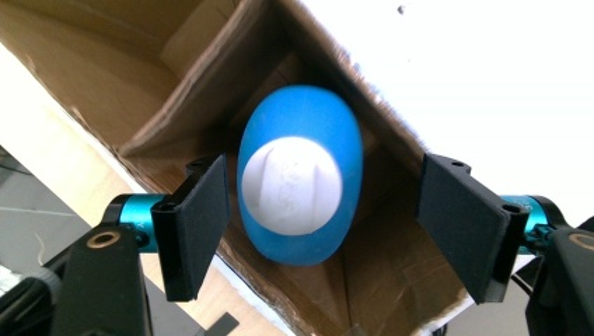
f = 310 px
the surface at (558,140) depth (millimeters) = 270
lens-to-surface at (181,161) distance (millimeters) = 168
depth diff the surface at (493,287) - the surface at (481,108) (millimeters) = -196
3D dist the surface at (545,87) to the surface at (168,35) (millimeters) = 336
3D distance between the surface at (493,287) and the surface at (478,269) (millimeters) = 5
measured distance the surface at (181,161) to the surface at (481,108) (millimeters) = 256
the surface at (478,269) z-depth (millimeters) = 77
